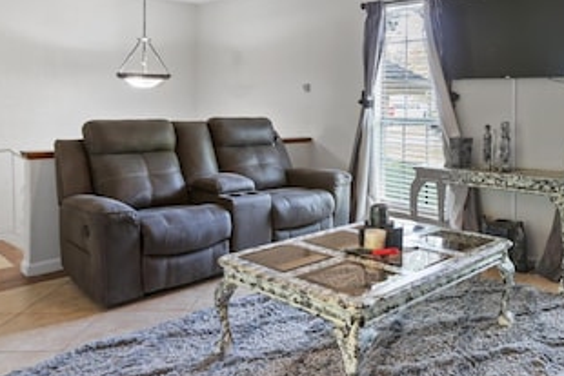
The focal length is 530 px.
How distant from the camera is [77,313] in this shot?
11.9ft

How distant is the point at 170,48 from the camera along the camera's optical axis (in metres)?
7.27

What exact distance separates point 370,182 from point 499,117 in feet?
5.05

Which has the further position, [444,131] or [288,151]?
[288,151]

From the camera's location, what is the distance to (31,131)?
256 inches

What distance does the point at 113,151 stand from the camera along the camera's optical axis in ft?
14.1

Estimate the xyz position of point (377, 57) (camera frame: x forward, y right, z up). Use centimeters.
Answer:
(480, 90, 123)

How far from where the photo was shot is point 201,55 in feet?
24.4

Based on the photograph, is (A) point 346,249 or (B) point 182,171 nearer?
(A) point 346,249

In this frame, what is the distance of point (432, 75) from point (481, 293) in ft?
6.22

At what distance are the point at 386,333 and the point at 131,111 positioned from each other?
519cm

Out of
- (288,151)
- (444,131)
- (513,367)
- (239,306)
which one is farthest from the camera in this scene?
(288,151)

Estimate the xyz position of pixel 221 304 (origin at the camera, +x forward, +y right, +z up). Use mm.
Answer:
(2773, -267, -548)

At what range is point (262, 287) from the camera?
2473 millimetres

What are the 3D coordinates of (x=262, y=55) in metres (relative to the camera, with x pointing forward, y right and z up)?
(6.33, -0.20, 1.59)

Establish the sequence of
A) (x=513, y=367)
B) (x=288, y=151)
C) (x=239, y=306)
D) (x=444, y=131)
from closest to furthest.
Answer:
(x=513, y=367) → (x=239, y=306) → (x=444, y=131) → (x=288, y=151)

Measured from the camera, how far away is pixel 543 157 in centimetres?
374

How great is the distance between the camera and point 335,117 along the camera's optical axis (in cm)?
547

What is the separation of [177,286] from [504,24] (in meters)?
3.03

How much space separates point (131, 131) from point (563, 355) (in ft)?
11.1

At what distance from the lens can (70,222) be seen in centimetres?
399

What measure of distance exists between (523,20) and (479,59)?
18.2 inches

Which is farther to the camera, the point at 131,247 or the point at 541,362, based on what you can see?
the point at 131,247
